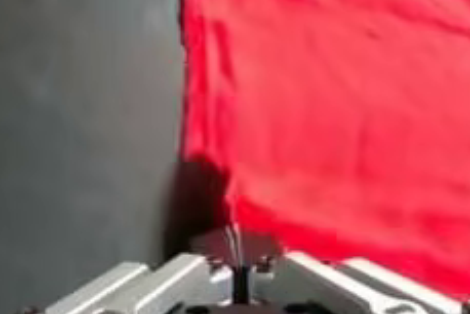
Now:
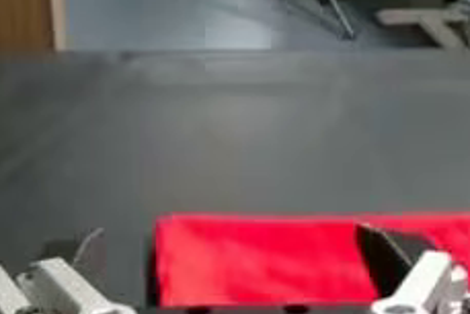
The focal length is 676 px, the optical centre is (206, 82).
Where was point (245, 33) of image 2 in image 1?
out of view
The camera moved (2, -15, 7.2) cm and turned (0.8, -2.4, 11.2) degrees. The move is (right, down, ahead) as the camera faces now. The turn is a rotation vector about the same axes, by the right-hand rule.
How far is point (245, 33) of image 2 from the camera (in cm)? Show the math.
Match in image 1: out of view, so can't triangulate
Depth by eye ≈ 224.1 cm
